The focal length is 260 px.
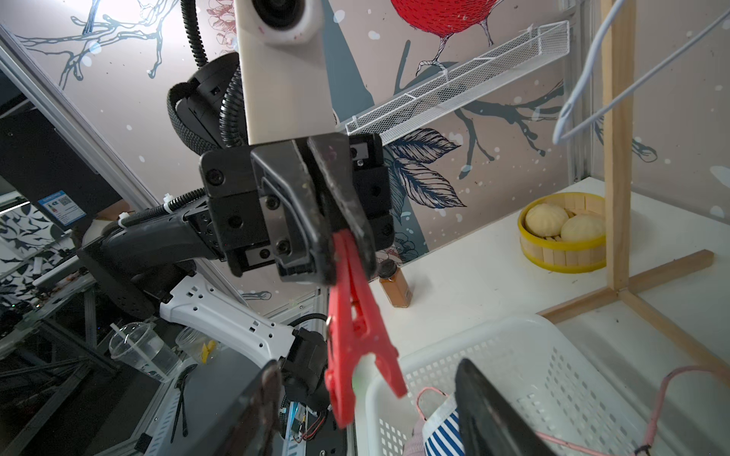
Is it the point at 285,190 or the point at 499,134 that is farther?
the point at 499,134

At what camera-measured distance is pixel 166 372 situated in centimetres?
74.5

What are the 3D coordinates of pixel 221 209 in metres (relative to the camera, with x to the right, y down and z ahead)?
(-0.075, -0.007, 0.132)

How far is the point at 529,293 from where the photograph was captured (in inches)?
19.14

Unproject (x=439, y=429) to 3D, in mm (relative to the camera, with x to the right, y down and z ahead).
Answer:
(81, 209, 280)

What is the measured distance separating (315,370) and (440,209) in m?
0.49

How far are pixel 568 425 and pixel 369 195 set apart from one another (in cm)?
38.7

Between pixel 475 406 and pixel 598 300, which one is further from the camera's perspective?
pixel 598 300

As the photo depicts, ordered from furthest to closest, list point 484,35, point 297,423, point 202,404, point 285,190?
point 202,404, point 484,35, point 297,423, point 285,190

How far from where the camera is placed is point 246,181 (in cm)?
13.0

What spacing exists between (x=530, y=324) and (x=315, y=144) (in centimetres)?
36.6

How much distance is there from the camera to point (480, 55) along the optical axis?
570 millimetres

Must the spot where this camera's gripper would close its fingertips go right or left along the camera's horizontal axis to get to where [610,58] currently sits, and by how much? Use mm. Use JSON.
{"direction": "right", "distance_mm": 259}

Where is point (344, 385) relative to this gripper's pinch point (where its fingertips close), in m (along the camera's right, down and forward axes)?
(-0.007, -0.006, -0.019)

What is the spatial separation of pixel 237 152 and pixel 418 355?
0.35 metres

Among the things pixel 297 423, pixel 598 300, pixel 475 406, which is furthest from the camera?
pixel 297 423

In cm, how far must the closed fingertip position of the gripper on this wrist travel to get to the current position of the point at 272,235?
7.5

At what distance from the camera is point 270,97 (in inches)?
4.93

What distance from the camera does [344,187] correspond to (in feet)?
0.32

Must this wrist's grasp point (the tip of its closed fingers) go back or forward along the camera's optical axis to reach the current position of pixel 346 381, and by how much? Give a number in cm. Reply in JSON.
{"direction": "back", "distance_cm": 1.9}

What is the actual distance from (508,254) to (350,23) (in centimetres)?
57.0

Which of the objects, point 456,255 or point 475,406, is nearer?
point 475,406

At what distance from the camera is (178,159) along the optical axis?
1.893 ft

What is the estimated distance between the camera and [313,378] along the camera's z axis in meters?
0.42

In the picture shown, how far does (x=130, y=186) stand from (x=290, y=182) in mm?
687

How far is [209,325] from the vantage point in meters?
0.39

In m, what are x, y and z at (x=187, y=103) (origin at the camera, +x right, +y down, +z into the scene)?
(-0.127, -0.080, 0.181)
